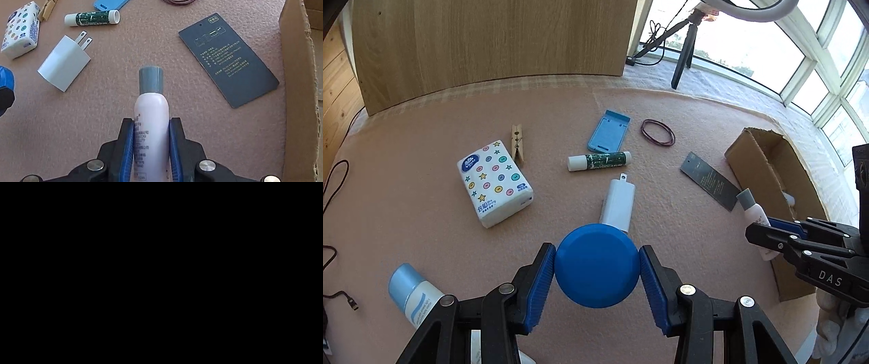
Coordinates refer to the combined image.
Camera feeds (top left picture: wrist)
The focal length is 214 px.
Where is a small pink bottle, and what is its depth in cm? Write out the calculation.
Pixel: (152, 123)
Opposite edges: (134, 128), (168, 128)
Apparent span = 168 - 134 = 34 px
Physical span: about 1.9 cm
Depth = focal length * physical span / apparent span = 214 * 1.9 / 34 = 12.0 cm
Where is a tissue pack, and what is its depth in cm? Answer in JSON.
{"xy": [20, 30], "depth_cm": 24.1}
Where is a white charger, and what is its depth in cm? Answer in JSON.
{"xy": [65, 65], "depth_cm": 19.6}
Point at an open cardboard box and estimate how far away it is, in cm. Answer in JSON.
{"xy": [298, 51], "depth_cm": 12.9}
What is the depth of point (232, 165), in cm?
14.9
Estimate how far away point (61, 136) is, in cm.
19.3
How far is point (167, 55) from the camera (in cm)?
20.6
